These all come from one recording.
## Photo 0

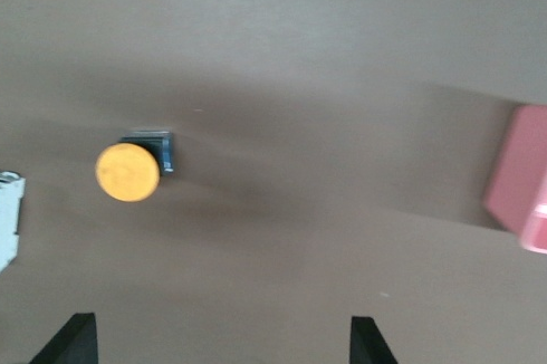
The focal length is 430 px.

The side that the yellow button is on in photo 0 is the left.
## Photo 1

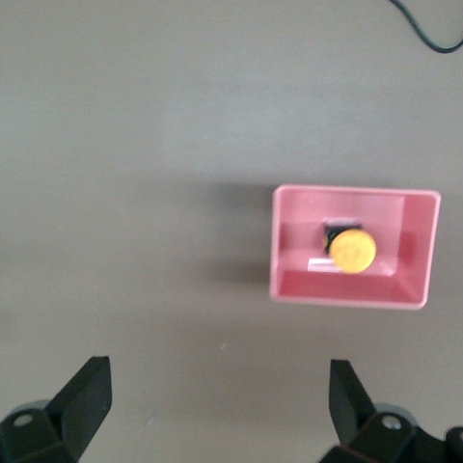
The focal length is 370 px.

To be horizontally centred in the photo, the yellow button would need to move left.
